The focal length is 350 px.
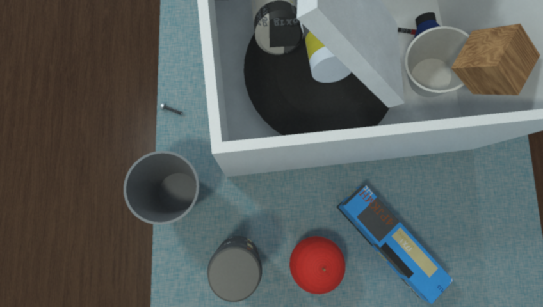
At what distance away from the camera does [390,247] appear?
488 mm

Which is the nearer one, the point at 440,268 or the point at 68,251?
the point at 440,268

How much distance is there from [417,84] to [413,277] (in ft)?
0.869

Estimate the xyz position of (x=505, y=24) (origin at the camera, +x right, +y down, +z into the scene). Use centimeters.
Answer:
(30.9, -17.0, 45.8)

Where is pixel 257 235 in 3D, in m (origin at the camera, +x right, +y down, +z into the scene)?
(-0.021, 0.123, 0.517)

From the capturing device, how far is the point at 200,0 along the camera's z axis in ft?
1.097

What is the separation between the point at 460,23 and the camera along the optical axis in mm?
546

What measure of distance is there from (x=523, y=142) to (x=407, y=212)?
23.3 centimetres

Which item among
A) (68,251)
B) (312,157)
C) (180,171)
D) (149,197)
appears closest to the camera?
(312,157)

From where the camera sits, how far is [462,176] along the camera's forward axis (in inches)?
21.85

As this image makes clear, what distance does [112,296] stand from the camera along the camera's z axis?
1.048m

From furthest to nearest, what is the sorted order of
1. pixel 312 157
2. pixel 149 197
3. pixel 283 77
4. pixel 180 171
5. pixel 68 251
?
pixel 68 251 → pixel 283 77 → pixel 180 171 → pixel 149 197 → pixel 312 157

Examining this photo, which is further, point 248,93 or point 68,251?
point 68,251

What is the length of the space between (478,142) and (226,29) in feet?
1.348

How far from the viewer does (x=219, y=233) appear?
1.686 ft

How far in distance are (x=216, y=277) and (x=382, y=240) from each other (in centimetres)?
24.5

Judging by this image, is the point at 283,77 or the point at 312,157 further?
the point at 283,77

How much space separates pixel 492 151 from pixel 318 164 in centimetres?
29.8

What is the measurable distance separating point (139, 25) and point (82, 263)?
79.7 cm

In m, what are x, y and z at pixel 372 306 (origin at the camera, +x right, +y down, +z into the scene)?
(0.149, 0.226, 0.513)

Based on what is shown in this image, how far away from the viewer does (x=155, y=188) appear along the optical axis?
1.643ft

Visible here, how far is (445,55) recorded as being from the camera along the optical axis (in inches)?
20.11

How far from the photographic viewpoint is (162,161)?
0.453 meters
